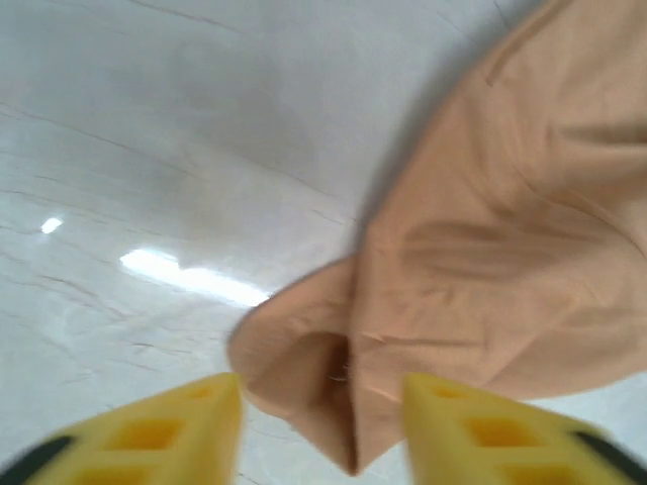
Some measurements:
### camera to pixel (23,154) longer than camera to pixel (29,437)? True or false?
False

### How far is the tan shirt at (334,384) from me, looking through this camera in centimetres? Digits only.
15.7

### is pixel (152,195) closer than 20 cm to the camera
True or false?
True

